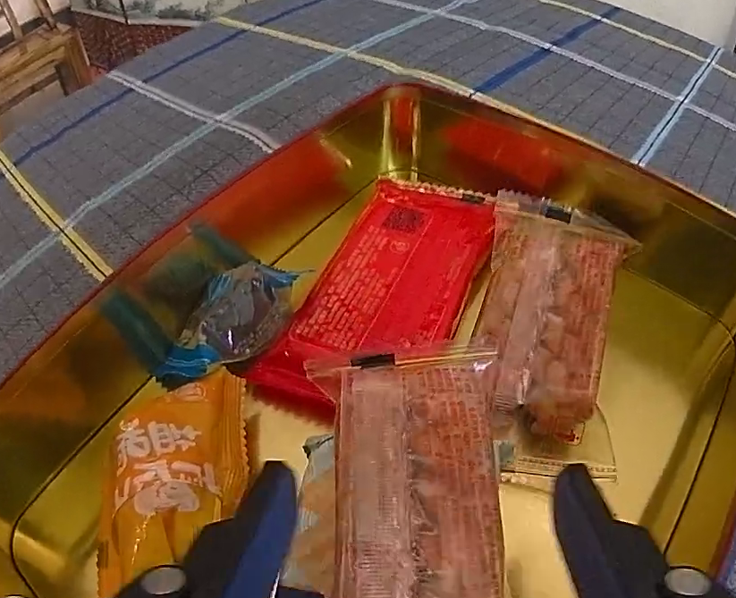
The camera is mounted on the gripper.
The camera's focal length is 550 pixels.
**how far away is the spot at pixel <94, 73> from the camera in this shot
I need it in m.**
1.706

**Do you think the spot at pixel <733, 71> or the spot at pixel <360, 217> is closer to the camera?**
spot at pixel <360, 217>

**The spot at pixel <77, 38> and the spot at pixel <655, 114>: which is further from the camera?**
spot at pixel <77, 38>

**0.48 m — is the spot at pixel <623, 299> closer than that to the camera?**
yes

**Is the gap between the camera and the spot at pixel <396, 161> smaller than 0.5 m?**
yes

